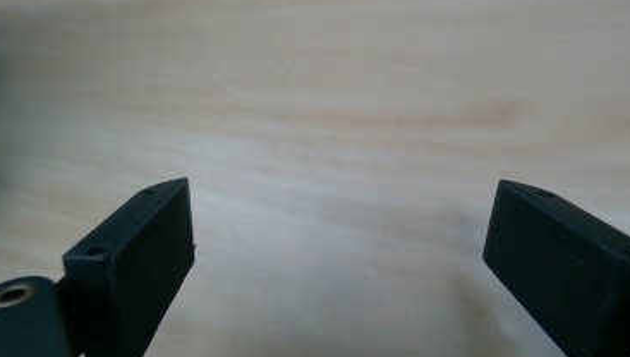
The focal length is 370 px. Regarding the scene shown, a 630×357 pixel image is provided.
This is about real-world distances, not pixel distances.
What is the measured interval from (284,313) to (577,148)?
4.58 inches

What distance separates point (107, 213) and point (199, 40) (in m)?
0.12

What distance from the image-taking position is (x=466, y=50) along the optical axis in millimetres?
175

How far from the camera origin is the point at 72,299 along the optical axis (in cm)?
6.2

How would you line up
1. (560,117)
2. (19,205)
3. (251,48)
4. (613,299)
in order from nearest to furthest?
(613,299), (560,117), (19,205), (251,48)

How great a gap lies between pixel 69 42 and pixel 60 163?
130mm

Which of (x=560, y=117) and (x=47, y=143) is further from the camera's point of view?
(x=47, y=143)

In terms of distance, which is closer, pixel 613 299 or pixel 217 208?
pixel 613 299

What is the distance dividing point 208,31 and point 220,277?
165mm

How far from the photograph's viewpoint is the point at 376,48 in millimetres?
189

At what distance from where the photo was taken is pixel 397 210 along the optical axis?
132mm

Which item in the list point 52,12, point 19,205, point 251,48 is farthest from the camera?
point 52,12

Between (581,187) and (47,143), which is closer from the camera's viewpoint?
(581,187)

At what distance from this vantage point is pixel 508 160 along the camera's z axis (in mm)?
136

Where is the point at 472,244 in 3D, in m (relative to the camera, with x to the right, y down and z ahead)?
(0.050, 0.021, 0.120)

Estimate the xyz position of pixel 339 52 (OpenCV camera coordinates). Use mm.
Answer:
(12, -65, 193)

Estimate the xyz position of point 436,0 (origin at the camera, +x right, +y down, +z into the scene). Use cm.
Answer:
(6.5, -9.6, 20.3)

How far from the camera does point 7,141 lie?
0.661 ft

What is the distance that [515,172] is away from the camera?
13.3cm

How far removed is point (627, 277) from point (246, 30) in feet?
0.70

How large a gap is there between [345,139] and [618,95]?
0.341 feet

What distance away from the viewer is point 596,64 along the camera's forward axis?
0.511ft

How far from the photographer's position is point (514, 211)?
88 mm
